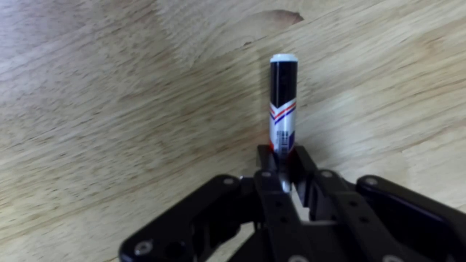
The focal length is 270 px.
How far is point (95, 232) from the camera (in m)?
0.185
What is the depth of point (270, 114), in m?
0.162
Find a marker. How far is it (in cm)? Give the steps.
Position in the image: (284, 61)
Edge pixels: (282, 159), (284, 54)
Size in pixels = sqrt((284 - 282)^2 + (159 - 54)^2) = 105 px
Real size: about 6.1 cm
Distance = focal length * real size / size in pixels = 270 * 6.1 / 105 = 15.7 cm
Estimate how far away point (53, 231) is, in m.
0.185
